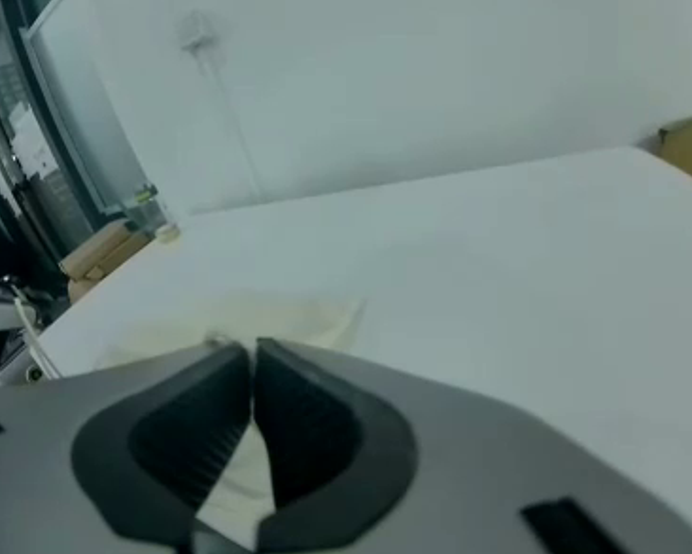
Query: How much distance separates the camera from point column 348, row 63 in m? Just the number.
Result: 0.519
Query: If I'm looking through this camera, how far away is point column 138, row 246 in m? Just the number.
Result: 0.785
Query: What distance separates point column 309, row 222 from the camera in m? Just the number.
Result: 0.575
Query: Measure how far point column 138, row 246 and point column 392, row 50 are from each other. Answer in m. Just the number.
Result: 0.943
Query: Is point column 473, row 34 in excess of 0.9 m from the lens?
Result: No.
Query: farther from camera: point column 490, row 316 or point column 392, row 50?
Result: point column 392, row 50
